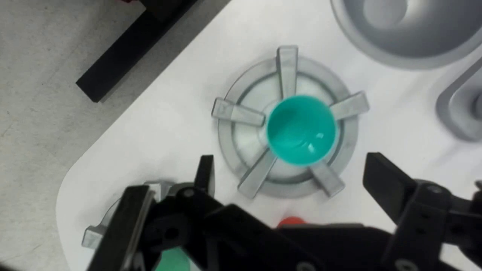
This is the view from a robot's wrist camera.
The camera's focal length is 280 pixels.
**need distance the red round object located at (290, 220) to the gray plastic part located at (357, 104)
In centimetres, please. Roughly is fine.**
13 cm

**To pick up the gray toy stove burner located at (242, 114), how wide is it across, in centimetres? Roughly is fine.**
13 cm

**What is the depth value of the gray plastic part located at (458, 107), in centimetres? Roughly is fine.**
24 cm

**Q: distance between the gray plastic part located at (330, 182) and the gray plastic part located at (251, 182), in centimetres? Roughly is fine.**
7 cm

